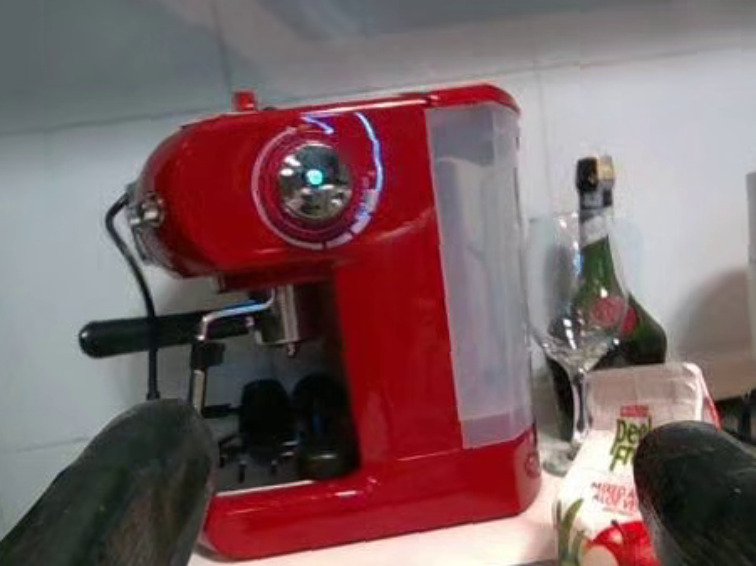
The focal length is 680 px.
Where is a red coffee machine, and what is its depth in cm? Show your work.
Location: (362, 220)
Edge pixels: (319, 106), (345, 541)
Span in pixels = √((345 - 319)² + (541 - 106)²) = 436 px
Real span ≈ 27.3 cm
Depth = focal length · real span / span in pixels = 680 · 27.3 / 436 = 42.6 cm
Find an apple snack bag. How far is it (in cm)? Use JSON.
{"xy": [609, 563], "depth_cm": 30.7}
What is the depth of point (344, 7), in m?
0.611
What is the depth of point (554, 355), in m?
0.534
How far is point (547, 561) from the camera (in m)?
0.383
